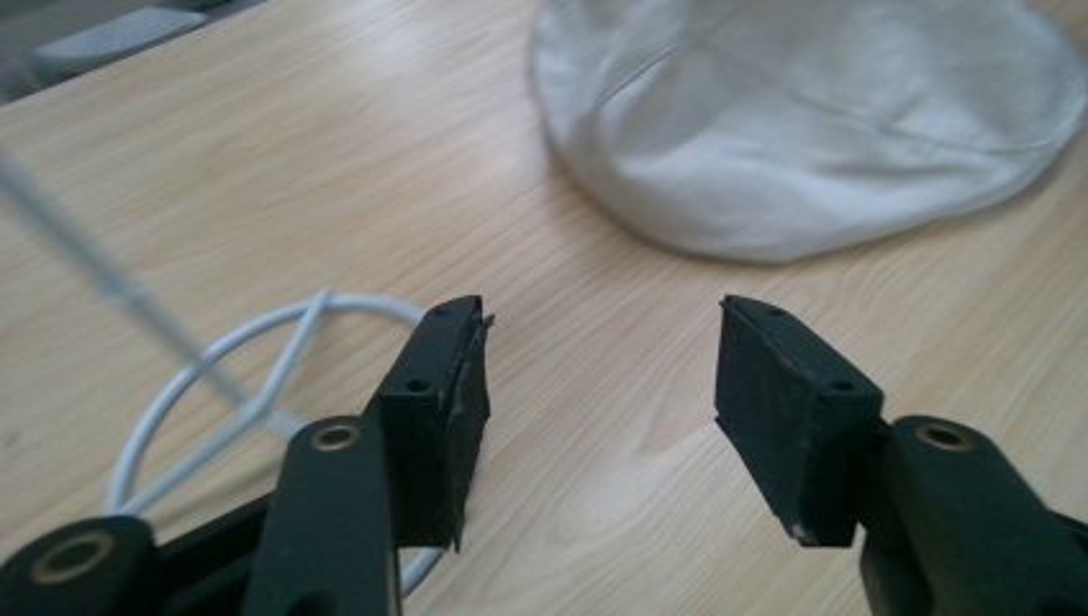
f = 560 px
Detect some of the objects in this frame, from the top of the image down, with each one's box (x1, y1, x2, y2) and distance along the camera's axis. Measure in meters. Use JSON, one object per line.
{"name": "white fabric hat", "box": [531, 0, 1085, 262], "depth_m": 0.240}
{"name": "white cable", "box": [105, 293, 444, 595], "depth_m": 0.198}

